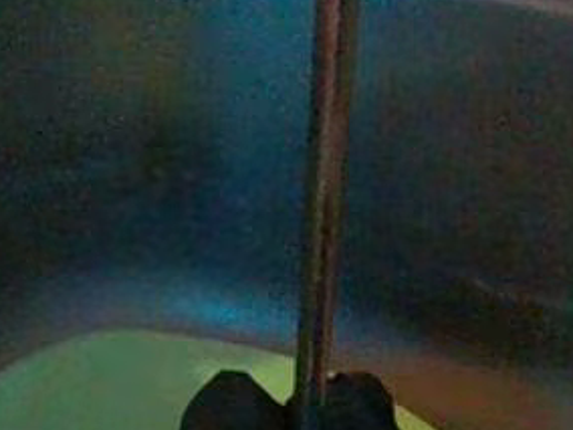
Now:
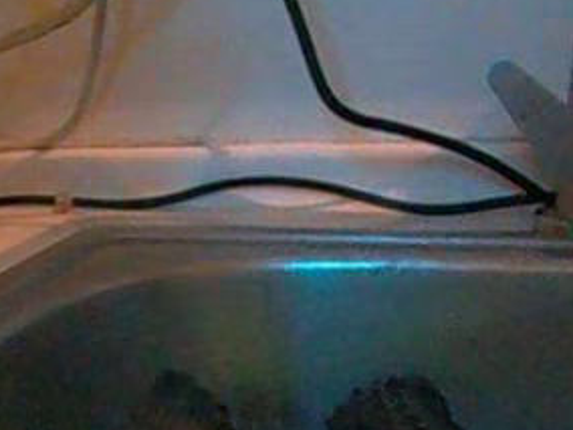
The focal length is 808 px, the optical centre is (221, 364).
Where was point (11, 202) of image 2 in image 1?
out of view
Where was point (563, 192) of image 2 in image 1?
out of view
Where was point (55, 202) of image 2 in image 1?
out of view
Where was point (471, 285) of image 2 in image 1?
[466, 19]
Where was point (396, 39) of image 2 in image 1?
out of view
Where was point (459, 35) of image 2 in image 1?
out of view
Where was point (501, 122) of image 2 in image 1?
out of view
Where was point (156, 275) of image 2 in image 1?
out of view
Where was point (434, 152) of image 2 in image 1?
out of view
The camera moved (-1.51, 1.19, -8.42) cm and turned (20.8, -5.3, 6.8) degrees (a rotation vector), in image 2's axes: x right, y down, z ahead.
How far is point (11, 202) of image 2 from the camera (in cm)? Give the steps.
In image 1: out of view, so can't triangulate
Depth ≈ 50.6 cm
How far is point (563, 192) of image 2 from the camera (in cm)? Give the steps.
In image 1: out of view, so can't triangulate
Depth ≈ 37.5 cm
